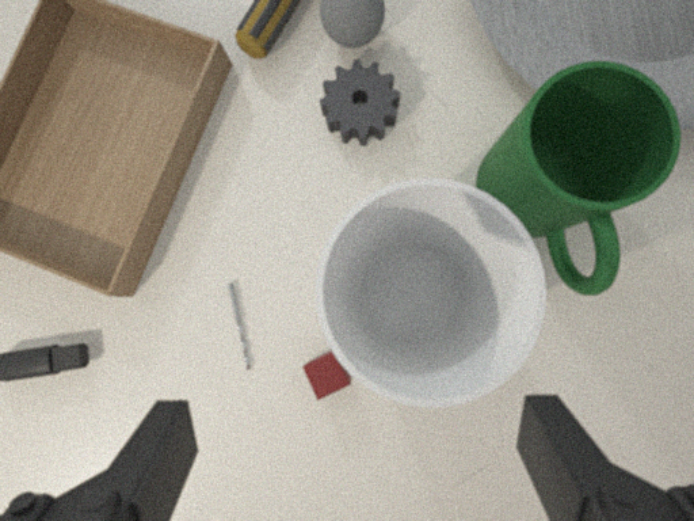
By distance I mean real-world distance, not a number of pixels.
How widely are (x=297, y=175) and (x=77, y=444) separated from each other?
21.4 centimetres

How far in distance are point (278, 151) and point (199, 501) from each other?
22.0cm

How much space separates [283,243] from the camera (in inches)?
10.61

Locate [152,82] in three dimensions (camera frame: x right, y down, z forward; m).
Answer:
(-0.127, -0.117, 0.281)

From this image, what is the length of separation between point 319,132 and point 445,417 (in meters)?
0.19

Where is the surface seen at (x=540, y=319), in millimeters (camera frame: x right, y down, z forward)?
(75, 23, 167)

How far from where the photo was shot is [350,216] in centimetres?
17.5

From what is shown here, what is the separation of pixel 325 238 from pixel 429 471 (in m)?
0.15

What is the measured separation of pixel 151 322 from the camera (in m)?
0.27

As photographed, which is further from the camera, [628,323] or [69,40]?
[69,40]

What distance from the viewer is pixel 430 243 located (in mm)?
247

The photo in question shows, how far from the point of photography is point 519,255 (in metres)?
0.18

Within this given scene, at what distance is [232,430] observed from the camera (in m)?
0.26

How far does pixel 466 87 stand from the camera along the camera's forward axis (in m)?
0.27

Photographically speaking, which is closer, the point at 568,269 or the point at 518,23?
the point at 568,269

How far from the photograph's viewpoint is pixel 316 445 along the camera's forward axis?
0.26 metres

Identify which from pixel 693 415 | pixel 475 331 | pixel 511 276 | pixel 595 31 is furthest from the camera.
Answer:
pixel 595 31
